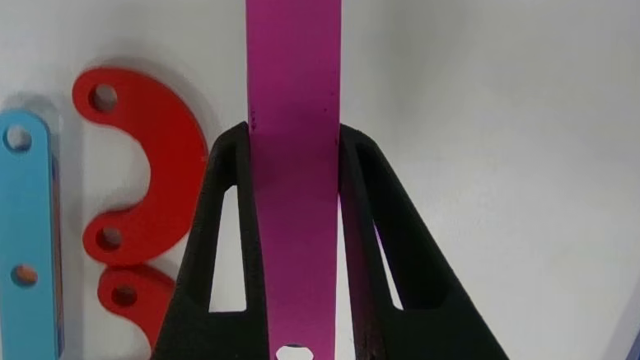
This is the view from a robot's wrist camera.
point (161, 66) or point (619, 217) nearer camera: point (161, 66)
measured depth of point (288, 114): 120 millimetres
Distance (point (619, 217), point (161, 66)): 175 millimetres
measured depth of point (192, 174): 178 millimetres
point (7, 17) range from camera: 163 millimetres
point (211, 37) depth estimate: 173 millimetres
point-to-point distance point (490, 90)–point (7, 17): 165 millimetres
